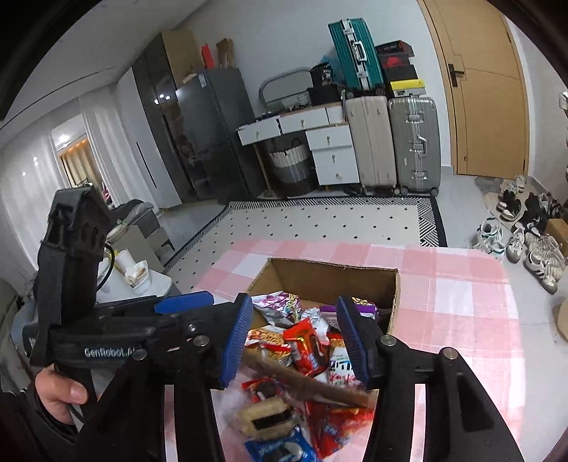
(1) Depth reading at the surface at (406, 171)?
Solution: 1.63 m
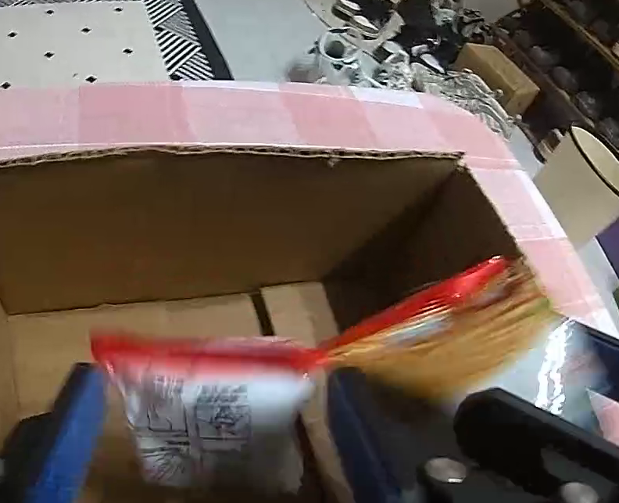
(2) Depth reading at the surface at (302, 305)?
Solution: 0.30 m
